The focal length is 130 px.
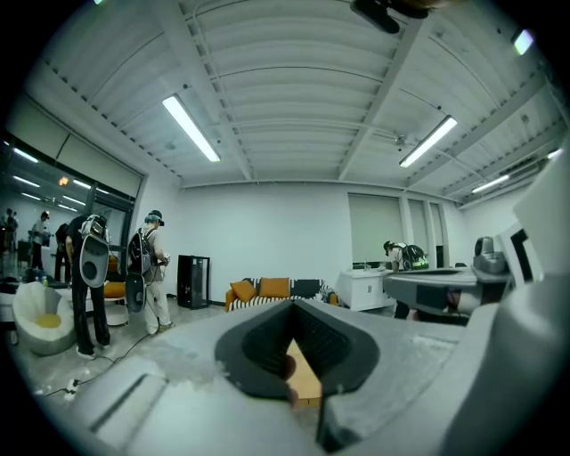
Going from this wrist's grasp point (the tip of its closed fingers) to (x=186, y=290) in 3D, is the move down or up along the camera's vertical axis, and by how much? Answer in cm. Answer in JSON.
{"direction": "down", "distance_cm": 106.9}

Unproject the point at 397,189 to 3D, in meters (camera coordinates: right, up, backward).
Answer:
(2.686, 1.064, -2.718)

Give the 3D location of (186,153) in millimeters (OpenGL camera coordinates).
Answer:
(-1868, 1432, -1890)

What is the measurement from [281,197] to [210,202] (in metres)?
1.59

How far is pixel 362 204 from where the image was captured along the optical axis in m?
2.75

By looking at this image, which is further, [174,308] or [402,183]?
[402,183]

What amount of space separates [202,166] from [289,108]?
206.1 cm

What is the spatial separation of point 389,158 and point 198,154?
3.47m

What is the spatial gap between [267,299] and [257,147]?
8.085ft

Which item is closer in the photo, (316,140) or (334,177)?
(316,140)

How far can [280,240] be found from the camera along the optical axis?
254.3 centimetres

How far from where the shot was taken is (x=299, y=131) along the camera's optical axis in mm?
1640

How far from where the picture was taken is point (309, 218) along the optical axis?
259.9 centimetres

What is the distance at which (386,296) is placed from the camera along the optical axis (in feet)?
6.24

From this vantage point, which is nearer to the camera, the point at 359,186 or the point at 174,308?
the point at 174,308

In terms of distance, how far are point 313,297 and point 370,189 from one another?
2.58m

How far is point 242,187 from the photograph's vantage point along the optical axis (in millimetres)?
2735

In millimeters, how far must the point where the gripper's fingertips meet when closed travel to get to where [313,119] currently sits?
1980

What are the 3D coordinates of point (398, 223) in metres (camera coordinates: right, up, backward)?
(2.602, 0.193, -2.683)

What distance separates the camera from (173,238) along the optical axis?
255.3cm

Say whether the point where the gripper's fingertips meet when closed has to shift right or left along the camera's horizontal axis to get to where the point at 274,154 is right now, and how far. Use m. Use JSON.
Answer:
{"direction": "left", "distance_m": 0.258}

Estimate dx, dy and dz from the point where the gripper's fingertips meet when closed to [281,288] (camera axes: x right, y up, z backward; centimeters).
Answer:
(-13.4, -91.4, -210.2)

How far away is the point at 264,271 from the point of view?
246.4 cm

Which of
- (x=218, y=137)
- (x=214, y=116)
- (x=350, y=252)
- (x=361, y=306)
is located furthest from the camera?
(x=350, y=252)

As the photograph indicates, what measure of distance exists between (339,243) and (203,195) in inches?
123.63

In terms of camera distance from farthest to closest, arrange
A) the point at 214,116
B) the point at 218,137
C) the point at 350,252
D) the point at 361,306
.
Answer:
the point at 350,252 → the point at 361,306 → the point at 218,137 → the point at 214,116

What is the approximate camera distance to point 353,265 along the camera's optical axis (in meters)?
2.54
